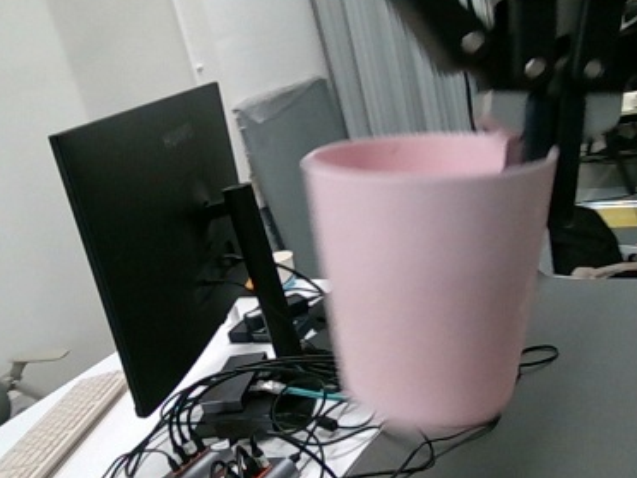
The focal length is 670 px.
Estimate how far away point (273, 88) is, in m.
2.304
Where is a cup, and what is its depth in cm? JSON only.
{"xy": [430, 225], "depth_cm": 22.0}
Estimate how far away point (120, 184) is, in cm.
72.5
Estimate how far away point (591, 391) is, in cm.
83.4
